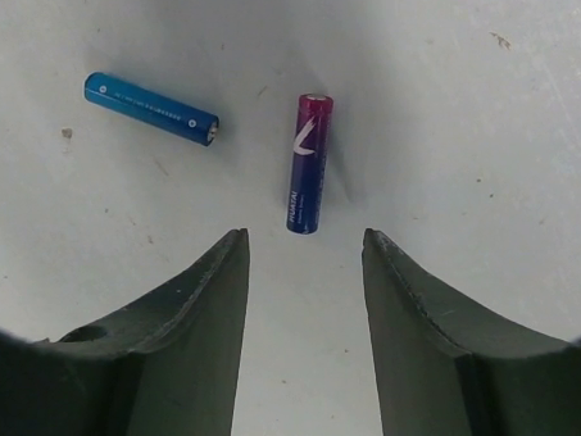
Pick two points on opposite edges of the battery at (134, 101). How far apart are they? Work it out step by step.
Physical size ≈ 4.5 cm
Edges: (85, 82), (215, 132)
Size in pixels = √((215 - 85)² + (132 - 82)²) = 139 px
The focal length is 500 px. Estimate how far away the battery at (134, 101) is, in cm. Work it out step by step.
Depth = focal length × physical size / size in pixels = 500 × 4.5 / 139 = 16.2 cm
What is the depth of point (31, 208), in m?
0.19
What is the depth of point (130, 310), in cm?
8.9
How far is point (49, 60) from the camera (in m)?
0.17
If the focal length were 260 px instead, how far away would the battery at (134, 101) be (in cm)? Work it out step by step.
Depth = focal length × physical size / size in pixels = 260 × 4.5 / 139 = 8.4 cm
